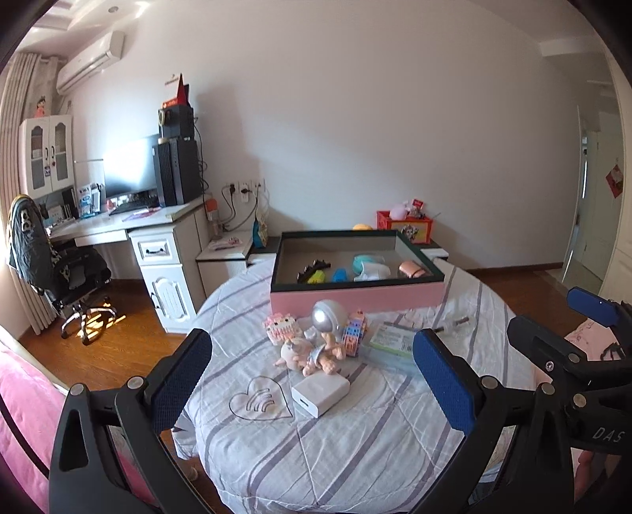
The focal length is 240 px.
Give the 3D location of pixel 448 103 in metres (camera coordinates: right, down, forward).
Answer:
(0.975, -1.109, 1.253)

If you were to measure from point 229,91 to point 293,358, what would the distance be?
1596 mm

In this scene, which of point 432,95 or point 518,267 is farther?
point 518,267

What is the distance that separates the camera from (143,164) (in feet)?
3.966

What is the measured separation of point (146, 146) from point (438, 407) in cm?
176.2

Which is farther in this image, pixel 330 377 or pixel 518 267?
pixel 518 267

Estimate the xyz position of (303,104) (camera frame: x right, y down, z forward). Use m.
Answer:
(-0.039, -0.954, 1.278)

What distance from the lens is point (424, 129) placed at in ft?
4.401

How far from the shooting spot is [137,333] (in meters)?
1.249

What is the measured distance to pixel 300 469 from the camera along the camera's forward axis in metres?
0.155

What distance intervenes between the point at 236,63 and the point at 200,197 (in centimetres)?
93.2

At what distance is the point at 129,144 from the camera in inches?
45.06

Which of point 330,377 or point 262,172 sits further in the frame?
point 262,172

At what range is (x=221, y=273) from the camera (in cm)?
128.1

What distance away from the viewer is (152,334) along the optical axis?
126.2cm

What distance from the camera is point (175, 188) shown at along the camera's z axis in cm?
113.2

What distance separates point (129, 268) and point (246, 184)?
1.346 metres

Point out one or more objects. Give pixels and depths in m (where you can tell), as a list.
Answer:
- pink box (356, 297): 0.355 m
- white charger block (321, 395): 0.214 m
- clear flat case (393, 344)
- round tabletop (316, 447): 0.176 m
